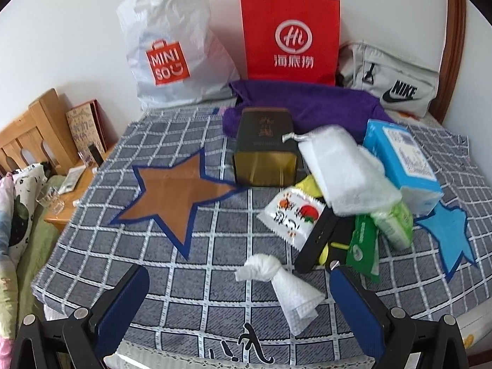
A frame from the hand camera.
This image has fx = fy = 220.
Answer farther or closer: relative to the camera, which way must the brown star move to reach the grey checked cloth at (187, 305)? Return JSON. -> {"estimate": "closer"}
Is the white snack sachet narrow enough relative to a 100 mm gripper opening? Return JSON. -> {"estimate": true}
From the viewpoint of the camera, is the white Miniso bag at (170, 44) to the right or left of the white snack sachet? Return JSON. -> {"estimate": "left"}
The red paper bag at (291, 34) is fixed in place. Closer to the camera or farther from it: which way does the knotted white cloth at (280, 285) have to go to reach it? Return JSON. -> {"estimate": "farther"}
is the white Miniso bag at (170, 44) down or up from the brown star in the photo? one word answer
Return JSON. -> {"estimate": "up"}
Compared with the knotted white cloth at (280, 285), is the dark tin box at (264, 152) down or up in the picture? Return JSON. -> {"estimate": "up"}
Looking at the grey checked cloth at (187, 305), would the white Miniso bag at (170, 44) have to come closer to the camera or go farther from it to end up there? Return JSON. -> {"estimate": "closer"}
